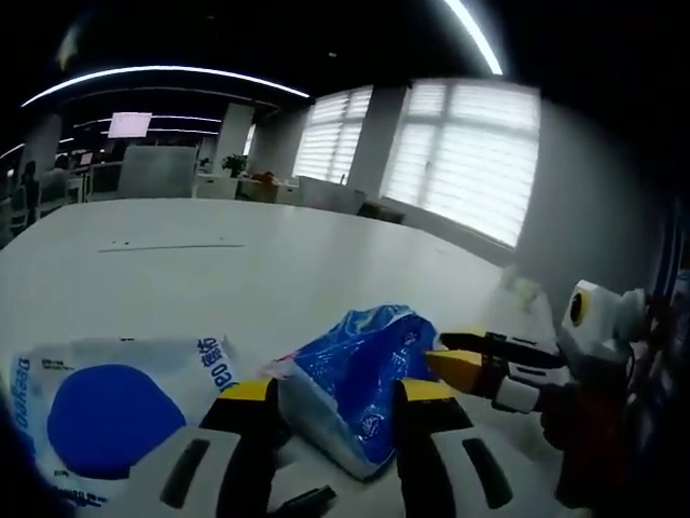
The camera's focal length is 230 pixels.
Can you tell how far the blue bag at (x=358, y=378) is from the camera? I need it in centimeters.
It's roughly 12.7 cm from the lens.

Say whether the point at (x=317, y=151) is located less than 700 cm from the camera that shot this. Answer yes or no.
yes

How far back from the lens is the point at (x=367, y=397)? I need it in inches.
Close to 4.8 in.

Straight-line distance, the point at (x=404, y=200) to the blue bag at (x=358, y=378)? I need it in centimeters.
Straight line: 234.2 cm.

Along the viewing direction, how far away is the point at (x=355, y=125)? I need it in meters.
Estimated at 2.735 m.

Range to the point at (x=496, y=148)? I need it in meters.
Depth: 1.412 m.

